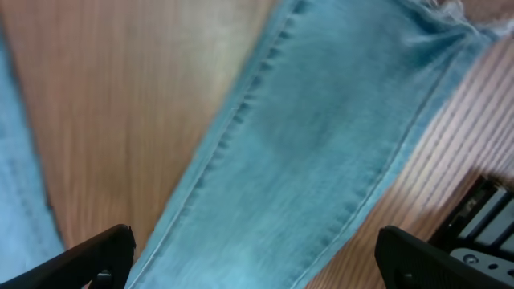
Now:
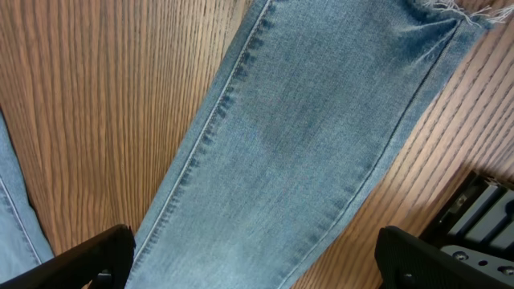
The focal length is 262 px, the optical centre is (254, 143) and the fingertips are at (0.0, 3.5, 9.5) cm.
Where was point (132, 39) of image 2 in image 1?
[154, 49]
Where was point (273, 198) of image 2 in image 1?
[285, 202]
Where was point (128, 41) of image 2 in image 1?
[149, 51]
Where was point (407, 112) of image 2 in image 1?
[417, 119]
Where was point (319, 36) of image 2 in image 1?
[332, 47]
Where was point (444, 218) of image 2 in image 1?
[454, 222]
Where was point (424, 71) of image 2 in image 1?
[434, 79]
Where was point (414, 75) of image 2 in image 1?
[424, 84]
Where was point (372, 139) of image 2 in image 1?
[383, 144]
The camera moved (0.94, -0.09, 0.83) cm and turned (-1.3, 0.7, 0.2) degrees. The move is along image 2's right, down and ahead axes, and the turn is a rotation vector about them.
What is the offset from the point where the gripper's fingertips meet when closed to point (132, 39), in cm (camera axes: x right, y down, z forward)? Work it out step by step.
In image 1: (154, 49)
Lens distortion: small
Without the rotation = (154, 49) rotated by (1.3, -0.7, -0.2) degrees = (149, 42)
Parallax in x = 149 − 132 = 17 px
Pixels from centre = 149 − 254 = -105 px
Depth = (focal length × move right − pixels from centre × move ahead) / parallax = (262 × 0.94 − (-105) × 0.83) / 17 = (246.28 − (-87.15)) / 17 = 333.43 / 17 = 19.6 cm
Right of the camera = (x − centre x) × depth / focal length = (132 − 254) × 19.6 / 262 = -9.1 cm
Down from the camera = (y − centre y) × depth / focal length = (39 − 143) × 19.6 / 262 = -7.8 cm
Offset = (right, down, depth) − fingertips = (-9.1, -7.8, 19.6) − (0.0, 3.5, 9.5) = (-9.1, -11.3, 10.1) cm
Between the fingers? no
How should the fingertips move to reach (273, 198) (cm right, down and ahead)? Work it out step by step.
In image 1: (285, 202)
Lens distortion: small
Without the rotation = (285, 202) rotated by (1.3, -0.7, -0.2) degrees = (282, 196)
Parallax in x = 282 − 273 = 9 px, too small to triangulate
Depth by eye ≈ 23.5 cm
Right of the camera = (x − centre x) × depth / focal length = (273 − 254) × 23.5 / 262 = 1.7 cm
Down from the camera = (y − centre y) × depth / focal length = (198 − 143) × 23.5 / 262 = 4.9 cm
Offset = (right, down, depth) − fingertips = (1.7, 4.9, 23.5) − (0.0, 3.5, 9.5) = (1.7, 1.4, 14.0) cm
Between the fingers? no
